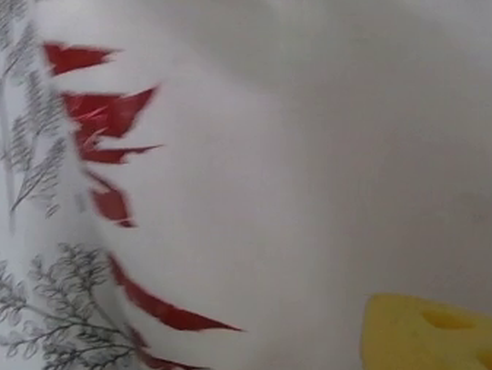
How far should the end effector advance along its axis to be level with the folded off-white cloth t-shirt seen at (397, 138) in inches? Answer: around 3.2 inches
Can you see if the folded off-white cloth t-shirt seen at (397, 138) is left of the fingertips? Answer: no
